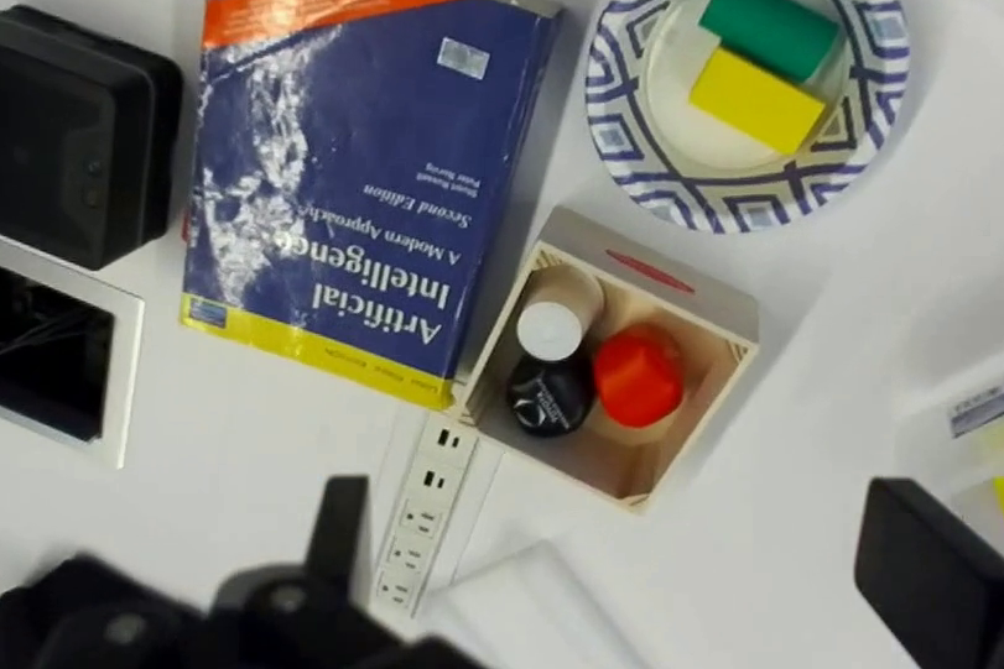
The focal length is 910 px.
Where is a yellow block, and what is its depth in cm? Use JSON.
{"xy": [757, 99], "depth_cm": 45.5}
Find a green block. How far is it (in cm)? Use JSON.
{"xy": [771, 25], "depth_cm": 44.1}
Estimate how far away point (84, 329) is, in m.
0.680
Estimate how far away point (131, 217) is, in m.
0.562
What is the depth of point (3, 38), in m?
0.507
